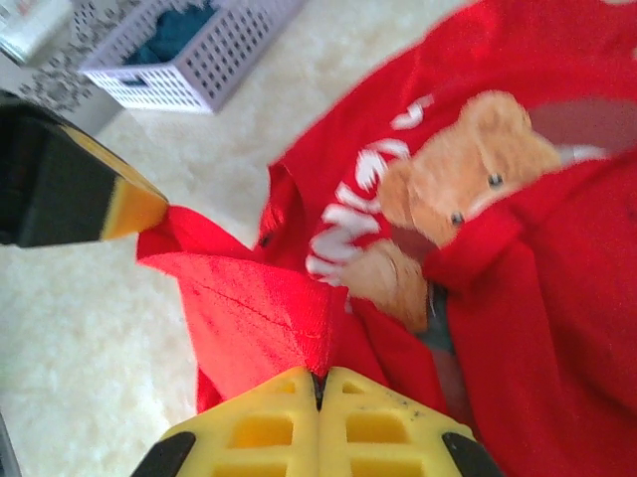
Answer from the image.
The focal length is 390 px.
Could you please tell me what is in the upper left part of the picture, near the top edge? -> It is a light purple plastic basket with holes in its sides.
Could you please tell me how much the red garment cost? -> I'm sorry, but the photo can't tell me how much the red garment cost.
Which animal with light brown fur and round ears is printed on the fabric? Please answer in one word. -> Bear
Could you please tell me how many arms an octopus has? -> An octopus has eight arms.
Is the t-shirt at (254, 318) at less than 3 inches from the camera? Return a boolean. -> false
